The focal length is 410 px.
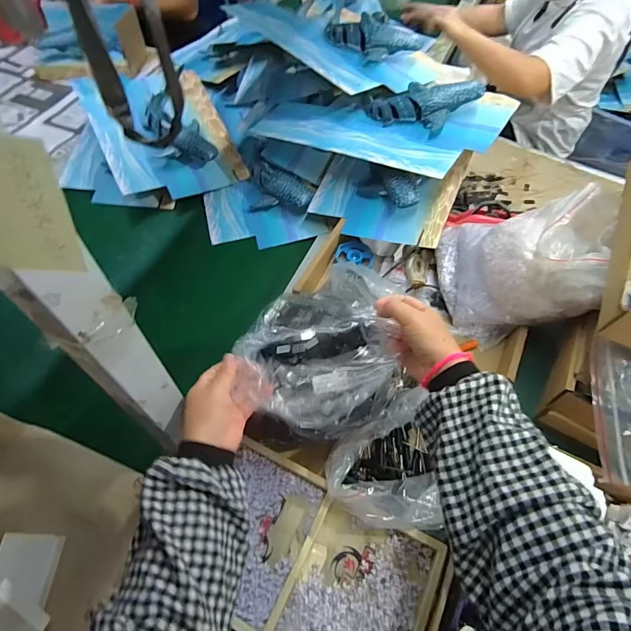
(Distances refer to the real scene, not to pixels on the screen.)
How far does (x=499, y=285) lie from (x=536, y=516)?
40.4 cm

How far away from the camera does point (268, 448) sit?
606mm

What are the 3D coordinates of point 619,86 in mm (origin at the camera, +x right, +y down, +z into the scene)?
(1326, -999, 1775)

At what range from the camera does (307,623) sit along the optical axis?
48.5cm

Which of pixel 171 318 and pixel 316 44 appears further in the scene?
pixel 316 44

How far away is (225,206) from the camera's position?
0.90m

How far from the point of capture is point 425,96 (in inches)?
29.31

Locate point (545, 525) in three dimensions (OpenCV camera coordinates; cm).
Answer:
(16.5, 15.0, 29.2)

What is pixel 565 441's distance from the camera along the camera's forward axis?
1.980 ft

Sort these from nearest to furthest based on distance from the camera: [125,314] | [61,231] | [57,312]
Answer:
[61,231] → [57,312] → [125,314]

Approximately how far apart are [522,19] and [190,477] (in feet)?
4.75

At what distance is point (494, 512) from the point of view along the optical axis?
30.4cm

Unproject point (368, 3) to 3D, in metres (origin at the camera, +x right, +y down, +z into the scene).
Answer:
(0.197, -1.151, 1.501)

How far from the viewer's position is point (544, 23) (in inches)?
42.92

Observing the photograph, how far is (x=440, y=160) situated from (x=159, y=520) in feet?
2.19

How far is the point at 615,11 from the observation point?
95.3 centimetres

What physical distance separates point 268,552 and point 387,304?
360mm

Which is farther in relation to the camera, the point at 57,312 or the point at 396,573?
the point at 396,573

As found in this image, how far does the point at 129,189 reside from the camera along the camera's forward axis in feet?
2.85

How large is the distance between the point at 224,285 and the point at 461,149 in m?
0.51

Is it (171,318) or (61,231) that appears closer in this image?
(61,231)

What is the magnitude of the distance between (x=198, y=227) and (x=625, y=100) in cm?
190.8

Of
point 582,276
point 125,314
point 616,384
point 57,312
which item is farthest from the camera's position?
point 582,276
